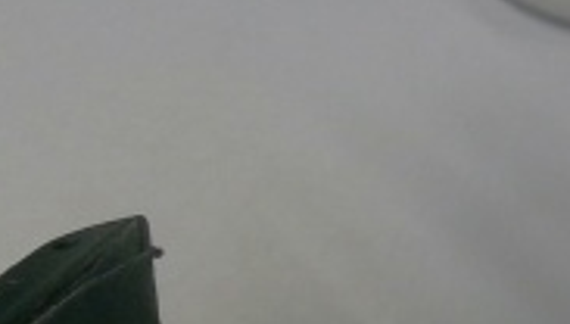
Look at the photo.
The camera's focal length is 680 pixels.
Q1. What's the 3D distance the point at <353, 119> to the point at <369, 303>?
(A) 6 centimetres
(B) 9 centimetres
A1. A

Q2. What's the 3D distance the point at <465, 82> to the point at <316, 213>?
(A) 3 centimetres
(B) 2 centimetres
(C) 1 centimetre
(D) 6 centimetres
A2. D

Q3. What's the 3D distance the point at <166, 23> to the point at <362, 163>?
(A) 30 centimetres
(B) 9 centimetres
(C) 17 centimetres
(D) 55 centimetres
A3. B

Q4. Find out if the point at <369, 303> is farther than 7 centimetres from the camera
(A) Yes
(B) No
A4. A

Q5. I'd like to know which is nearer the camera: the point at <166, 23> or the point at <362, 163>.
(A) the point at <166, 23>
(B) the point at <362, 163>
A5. B

